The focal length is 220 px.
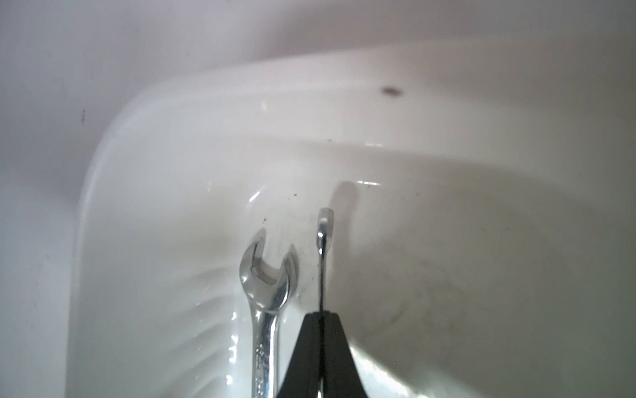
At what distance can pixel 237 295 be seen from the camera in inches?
5.22

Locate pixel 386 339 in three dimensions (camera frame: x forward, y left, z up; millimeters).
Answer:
(113, -36, -67)

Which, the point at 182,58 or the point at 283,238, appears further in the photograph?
the point at 182,58

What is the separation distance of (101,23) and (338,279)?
257mm

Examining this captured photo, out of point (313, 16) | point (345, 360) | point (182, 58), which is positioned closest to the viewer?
point (345, 360)

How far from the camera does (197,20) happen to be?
0.147m

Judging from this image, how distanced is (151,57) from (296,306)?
0.619 ft

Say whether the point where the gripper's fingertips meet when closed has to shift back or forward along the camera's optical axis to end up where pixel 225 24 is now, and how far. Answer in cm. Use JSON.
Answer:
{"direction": "forward", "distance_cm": 4.5}

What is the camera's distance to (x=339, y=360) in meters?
0.068

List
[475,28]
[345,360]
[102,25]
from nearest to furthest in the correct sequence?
1. [345,360]
2. [475,28]
3. [102,25]

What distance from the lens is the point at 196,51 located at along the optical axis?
0.146 meters

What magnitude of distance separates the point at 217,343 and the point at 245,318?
24mm

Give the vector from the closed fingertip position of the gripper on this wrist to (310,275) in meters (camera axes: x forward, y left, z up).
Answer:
(0.028, 0.004, 0.011)

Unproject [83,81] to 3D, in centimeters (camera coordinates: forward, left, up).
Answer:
(18.4, 19.3, 9.0)

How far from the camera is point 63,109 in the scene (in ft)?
0.631

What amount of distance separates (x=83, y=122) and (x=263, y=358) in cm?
22.5

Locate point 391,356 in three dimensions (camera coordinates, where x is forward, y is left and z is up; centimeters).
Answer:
(11.2, -3.8, -7.4)

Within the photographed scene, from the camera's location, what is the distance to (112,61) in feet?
0.568

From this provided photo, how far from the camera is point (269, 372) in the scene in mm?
132

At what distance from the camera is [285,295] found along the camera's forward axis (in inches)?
4.92

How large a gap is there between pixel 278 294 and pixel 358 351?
0.166ft

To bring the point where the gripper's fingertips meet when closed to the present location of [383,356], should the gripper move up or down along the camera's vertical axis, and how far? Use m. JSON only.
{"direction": "down", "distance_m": 0.025}

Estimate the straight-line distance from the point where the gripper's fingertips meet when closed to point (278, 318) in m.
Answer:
0.042

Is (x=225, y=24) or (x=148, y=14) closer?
(x=225, y=24)

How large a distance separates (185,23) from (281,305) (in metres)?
0.183

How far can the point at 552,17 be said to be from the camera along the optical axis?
91 millimetres
